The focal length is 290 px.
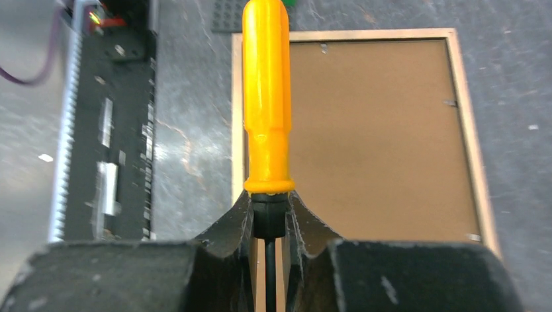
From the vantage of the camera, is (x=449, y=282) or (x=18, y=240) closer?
(x=449, y=282)

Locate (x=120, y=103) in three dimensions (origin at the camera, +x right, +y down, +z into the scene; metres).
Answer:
(-0.226, -0.077, 0.414)

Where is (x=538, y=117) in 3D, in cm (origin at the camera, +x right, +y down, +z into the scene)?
(38.6, -5.6, 42.0)

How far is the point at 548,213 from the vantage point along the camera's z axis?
0.391 metres

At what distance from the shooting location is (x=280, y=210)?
0.346 feet

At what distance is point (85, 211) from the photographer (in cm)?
37.9

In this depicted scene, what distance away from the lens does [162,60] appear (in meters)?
0.433

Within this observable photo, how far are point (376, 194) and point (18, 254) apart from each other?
0.477 m

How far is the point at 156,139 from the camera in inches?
16.00

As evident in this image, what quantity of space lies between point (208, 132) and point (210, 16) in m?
0.191

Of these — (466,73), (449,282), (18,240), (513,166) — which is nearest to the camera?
(449,282)

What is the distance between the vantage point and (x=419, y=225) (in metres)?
0.376

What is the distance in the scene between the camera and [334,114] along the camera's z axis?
40.9cm

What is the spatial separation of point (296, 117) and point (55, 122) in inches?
13.55

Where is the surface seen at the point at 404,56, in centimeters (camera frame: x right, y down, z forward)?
(19.4, -15.0, 43.1)

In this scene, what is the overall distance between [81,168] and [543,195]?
2.105 ft

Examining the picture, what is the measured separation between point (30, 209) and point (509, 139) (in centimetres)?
67.5

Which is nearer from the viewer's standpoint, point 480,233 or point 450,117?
point 480,233

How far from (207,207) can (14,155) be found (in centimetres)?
28.1

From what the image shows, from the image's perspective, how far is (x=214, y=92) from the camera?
423 millimetres

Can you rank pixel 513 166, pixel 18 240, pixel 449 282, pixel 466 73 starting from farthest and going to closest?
pixel 466 73 > pixel 513 166 > pixel 18 240 > pixel 449 282

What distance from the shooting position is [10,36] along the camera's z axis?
0.434 m

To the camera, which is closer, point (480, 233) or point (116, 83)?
point (480, 233)
